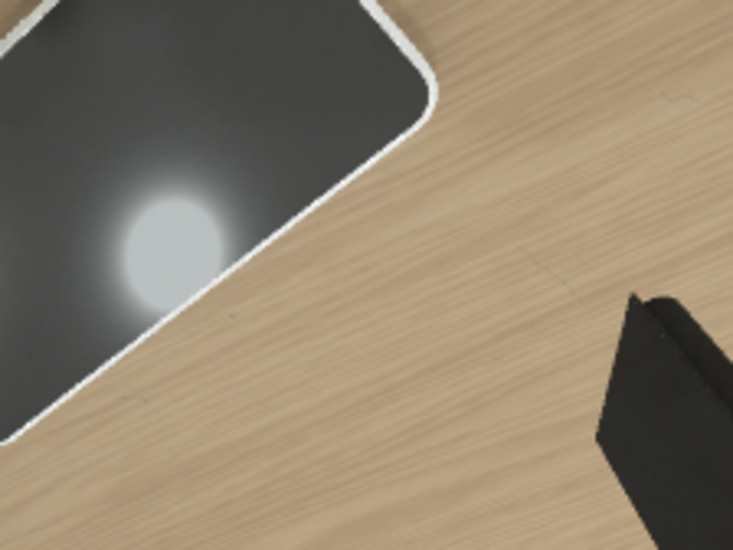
The distance between the lens and the phone at (112, 155) is 18.4 cm.
The distance between the lens and the surface at (698, 50) is 19.8 cm.
The distance between the lens and the surface at (1, 21) is 17.3 cm.
The distance between the lens and the surface at (531, 175) is 21.0 cm.
The distance between the lens and the surface at (492, 181) is 20.9 cm.
The distance between the lens and the surface at (53, 466) is 24.0 cm.
Going straight from the phone at (112, 155) to the surface at (698, 50) covers 12.7 cm.
